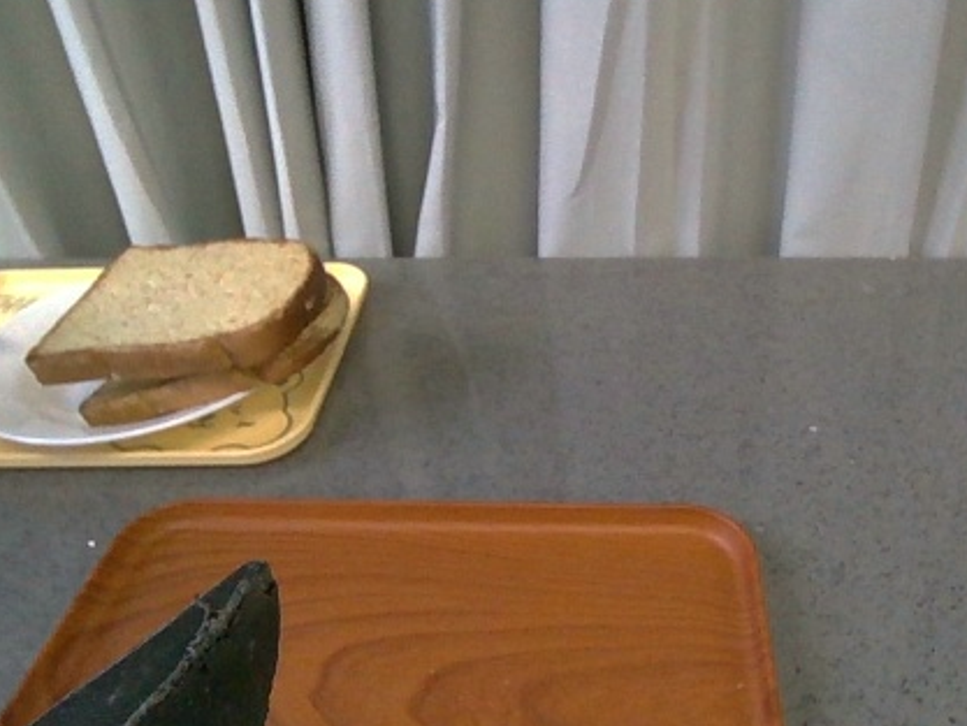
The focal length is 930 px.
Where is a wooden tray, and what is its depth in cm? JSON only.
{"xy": [525, 722], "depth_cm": 36.5}
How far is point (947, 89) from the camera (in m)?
0.610
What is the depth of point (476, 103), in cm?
65.3
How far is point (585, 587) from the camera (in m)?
0.424
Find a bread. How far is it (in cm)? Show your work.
Position in the image: (216, 305)
Endpoints: (58, 322), (323, 298)
Size in the image = sqrt((323 - 58)**2 + (322 - 298)**2) = 266 px
Real size ~ 14.4 cm
Distance = focal length * real size / size in the image = 930 * 14.4 / 266 = 50.3 cm
